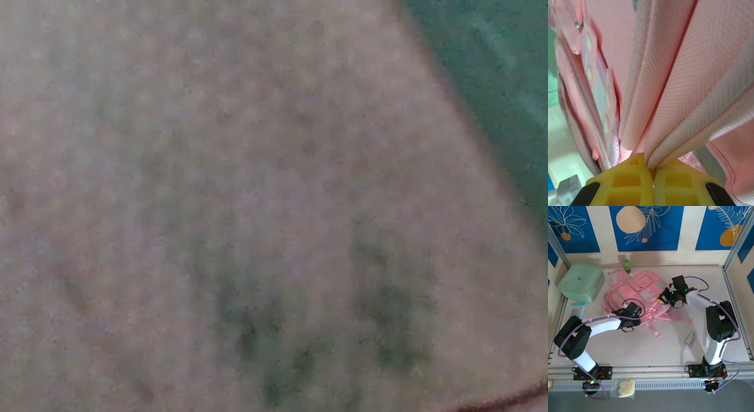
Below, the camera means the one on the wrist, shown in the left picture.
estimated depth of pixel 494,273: 5.8 centimeters
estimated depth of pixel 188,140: 6.4 centimeters
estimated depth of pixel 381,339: 5.9 centimeters
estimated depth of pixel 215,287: 6.2 centimeters
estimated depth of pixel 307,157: 6.2 centimeters
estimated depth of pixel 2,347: 6.4 centimeters
